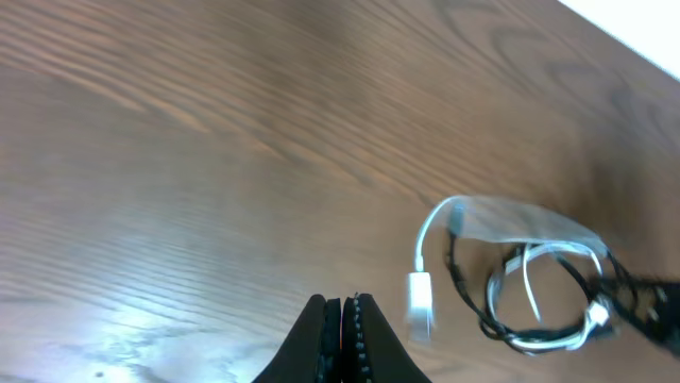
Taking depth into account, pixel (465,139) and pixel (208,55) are 32 centimeters apart.
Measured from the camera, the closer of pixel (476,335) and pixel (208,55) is pixel (208,55).
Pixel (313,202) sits 38 centimeters from the camera.
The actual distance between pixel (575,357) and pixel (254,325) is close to 47 centimeters.
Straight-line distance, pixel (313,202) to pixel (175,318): 18 centimeters.
